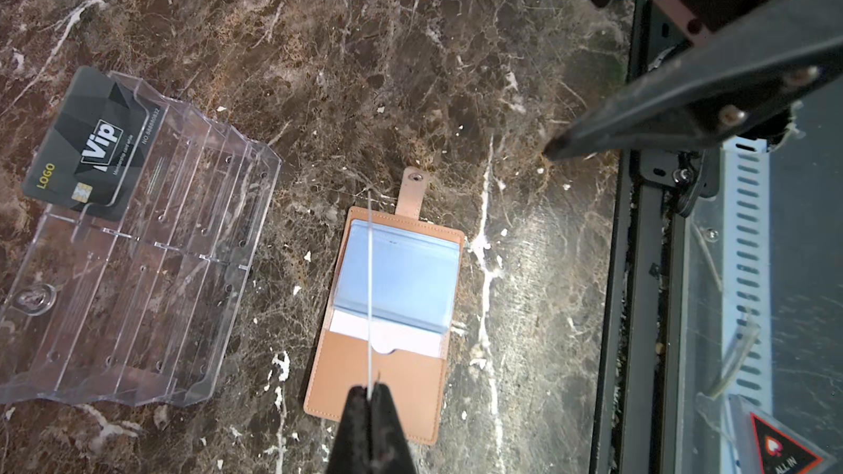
length of the black credit card ... 85 mm
the black credit card depth estimate ... 237 mm
